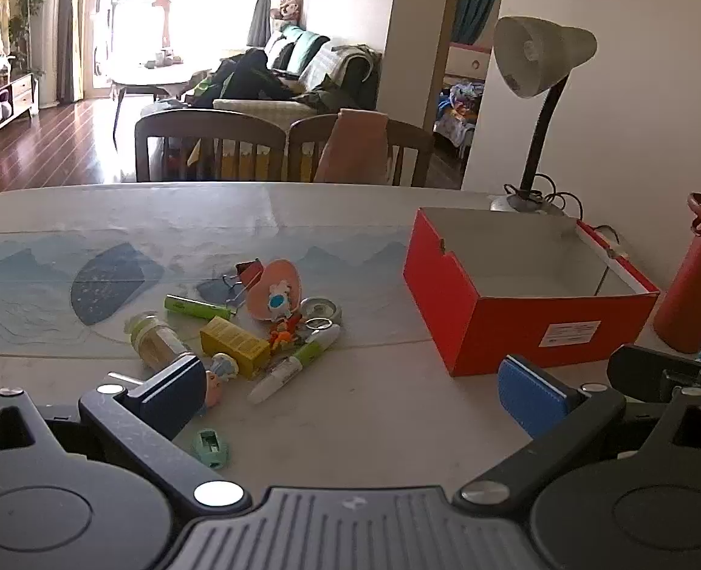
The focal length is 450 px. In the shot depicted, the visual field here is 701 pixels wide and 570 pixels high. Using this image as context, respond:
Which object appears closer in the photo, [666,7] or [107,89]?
[666,7]

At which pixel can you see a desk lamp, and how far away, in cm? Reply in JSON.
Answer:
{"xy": [534, 90], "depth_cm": 63.6}

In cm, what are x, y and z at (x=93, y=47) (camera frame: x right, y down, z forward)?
(-276.9, -247.2, 379.8)

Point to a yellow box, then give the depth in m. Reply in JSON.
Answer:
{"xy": [235, 345], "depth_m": 0.437}

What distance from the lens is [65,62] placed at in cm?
366.8

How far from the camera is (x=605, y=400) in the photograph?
0.281ft

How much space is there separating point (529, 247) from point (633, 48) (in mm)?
574

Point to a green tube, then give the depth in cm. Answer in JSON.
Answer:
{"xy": [200, 307], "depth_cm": 50.3}

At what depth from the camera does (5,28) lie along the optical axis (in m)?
2.742

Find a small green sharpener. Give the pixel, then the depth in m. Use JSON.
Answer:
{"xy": [212, 446], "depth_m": 0.350}

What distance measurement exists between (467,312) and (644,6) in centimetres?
83.7

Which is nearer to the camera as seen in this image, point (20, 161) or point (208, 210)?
point (208, 210)

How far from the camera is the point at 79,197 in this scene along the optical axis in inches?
28.06

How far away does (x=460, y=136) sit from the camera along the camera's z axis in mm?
3523

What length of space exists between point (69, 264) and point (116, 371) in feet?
0.762

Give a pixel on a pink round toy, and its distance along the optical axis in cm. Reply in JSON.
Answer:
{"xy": [277, 296], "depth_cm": 50.7}

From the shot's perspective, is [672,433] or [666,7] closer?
[672,433]

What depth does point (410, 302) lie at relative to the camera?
59.1cm

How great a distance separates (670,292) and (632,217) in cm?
33.5

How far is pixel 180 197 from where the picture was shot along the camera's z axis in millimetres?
759

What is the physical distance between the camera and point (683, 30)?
0.609 metres

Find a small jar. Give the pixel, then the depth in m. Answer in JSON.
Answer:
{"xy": [158, 340], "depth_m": 0.409}

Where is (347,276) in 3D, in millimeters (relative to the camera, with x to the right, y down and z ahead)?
(-4, -12, 625)
